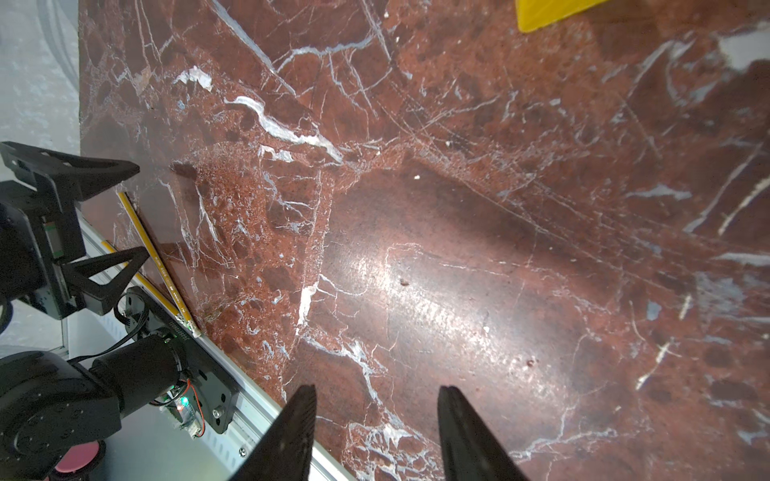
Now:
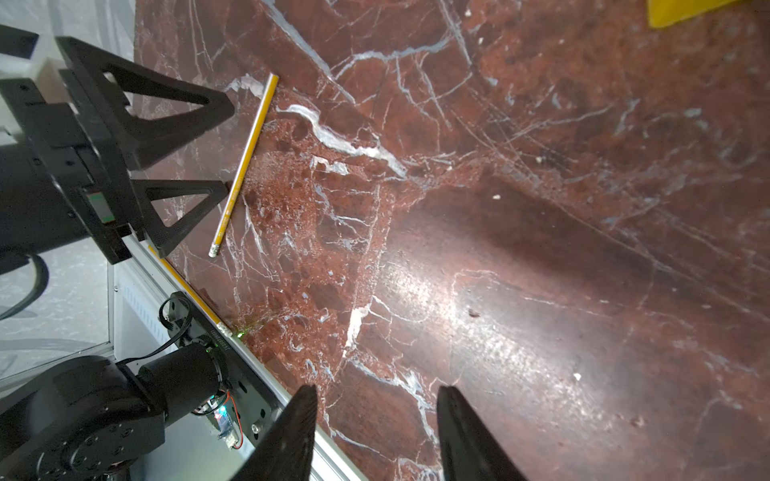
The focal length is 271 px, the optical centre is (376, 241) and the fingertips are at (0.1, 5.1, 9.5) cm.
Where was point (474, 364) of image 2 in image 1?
[406, 328]
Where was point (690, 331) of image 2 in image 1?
[564, 281]
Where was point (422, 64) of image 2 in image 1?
[351, 60]
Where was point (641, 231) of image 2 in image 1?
[525, 201]
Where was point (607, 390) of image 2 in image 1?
[508, 338]
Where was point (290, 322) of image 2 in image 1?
[247, 306]
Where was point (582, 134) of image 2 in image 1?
[478, 121]
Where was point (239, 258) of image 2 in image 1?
[195, 248]
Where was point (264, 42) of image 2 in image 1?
[210, 35]
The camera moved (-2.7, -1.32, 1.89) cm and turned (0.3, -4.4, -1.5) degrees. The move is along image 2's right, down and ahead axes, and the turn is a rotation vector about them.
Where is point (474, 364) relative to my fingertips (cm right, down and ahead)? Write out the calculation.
In image 1: (406, 328)
Lens distortion: small
Without the rotation = (406, 328) rotated by (-0.3, 4.4, 1.5) degrees = (425, 332)
Parallax in x = 425 - 474 = -49 px
Pixels from centre = 425 - 376 = 49 px
Depth = (focal length * move right - pixels from centre * move ahead) / parallax = (271 * (-2.7) - 49 * 1.89) / (-49) = (-731.7 - 92.61) / (-49) = -824.31 / (-49) = 16.8 cm
Right of the camera: about 6.1 cm
Down from the camera: about 7.1 cm
Offset = (right, down, depth) - fingertips = (6.1, 7.1, 16.8) - (0.1, 5.1, 9.5) = (6.0, 2.0, 7.3) cm
Between the fingers? no
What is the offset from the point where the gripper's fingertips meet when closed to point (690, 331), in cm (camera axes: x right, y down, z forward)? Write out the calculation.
In image 1: (564, 281)
Lens distortion: small
Without the rotation = (564, 281) rotated by (-0.3, 4.4, 1.5) degrees = (596, 290)
Parallax in x = 596 - 690 = -94 px
Pixels from centre = 596 - 376 = 220 px
Depth = (focal length * move right - pixels from centre * move ahead) / parallax = (271 * (-2.7) - 220 * 1.89) / (-94) = (-731.7 - 415.8) / (-94) = -1147.5 / (-94) = 12.2 cm
Right of the camera: about 14.2 cm
Down from the camera: about 3.8 cm
Offset = (right, down, depth) - fingertips = (14.2, 3.8, 12.2) - (0.1, 5.1, 9.5) = (14.1, -1.3, 2.7) cm
Between the fingers? no
